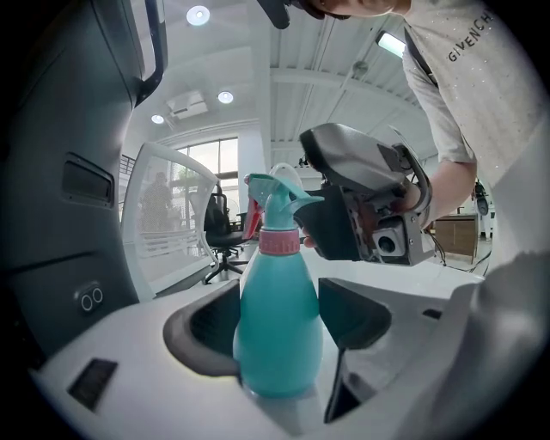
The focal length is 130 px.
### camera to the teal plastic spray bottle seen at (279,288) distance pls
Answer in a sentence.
Seen from the camera, the teal plastic spray bottle seen at (279,288) lies at a depth of 9.4 cm.

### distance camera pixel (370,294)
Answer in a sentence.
The distance between the lens and pixel (370,294) is 6.2 cm.

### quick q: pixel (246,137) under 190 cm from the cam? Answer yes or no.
No

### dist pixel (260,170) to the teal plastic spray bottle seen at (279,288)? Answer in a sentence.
The Euclidean distance from pixel (260,170) to the teal plastic spray bottle seen at (279,288) measures 491.7 cm.

